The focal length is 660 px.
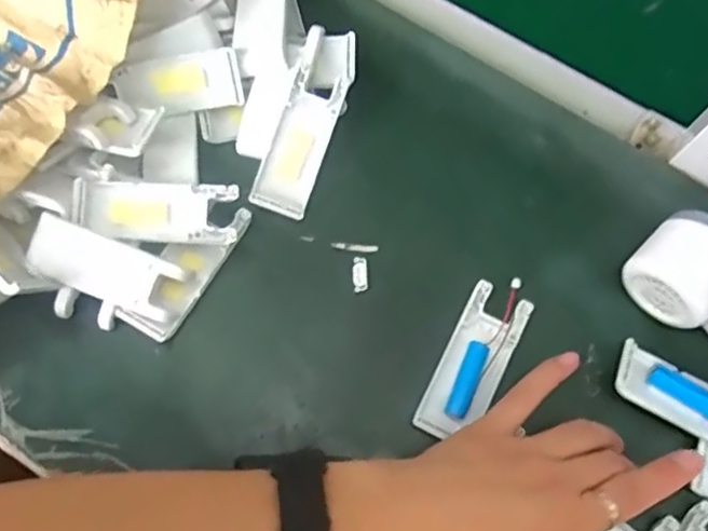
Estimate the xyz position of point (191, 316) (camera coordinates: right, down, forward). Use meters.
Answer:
(-0.108, 0.034, 0.438)

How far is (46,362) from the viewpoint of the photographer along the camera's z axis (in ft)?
1.417

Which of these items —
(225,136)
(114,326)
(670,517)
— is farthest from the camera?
(225,136)

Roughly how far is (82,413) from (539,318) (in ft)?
0.993

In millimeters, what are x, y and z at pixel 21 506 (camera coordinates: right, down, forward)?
(-153, 111, 300)

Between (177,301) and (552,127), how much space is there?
295 millimetres

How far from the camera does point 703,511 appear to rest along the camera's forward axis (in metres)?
0.399

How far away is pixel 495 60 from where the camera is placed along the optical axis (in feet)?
1.626

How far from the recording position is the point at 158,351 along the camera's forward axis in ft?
1.408

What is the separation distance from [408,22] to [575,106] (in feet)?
0.461

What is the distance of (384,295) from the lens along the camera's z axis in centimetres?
44.6

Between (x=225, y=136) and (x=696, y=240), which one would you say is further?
(x=225, y=136)

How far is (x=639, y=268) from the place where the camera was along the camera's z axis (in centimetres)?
42.4

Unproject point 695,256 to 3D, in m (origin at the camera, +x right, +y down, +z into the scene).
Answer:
(0.211, -0.006, 0.413)

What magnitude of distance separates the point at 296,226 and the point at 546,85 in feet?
0.707

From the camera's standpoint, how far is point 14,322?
1.410 feet

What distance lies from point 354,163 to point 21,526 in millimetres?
299

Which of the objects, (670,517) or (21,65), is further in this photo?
(21,65)

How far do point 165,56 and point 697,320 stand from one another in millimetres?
396

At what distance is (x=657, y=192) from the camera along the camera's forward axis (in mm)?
475

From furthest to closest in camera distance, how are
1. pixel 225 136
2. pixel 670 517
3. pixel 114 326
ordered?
1. pixel 225 136
2. pixel 114 326
3. pixel 670 517

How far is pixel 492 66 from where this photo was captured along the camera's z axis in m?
0.497

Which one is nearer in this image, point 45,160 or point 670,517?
point 670,517
